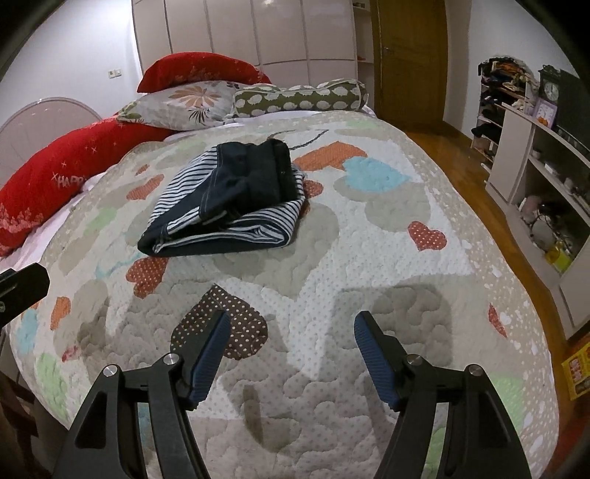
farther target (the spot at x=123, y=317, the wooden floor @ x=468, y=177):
wooden floor @ x=468, y=177
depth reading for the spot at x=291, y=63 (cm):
147
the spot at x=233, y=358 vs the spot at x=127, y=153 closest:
spot at x=233, y=358
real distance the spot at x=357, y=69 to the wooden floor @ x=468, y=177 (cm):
132
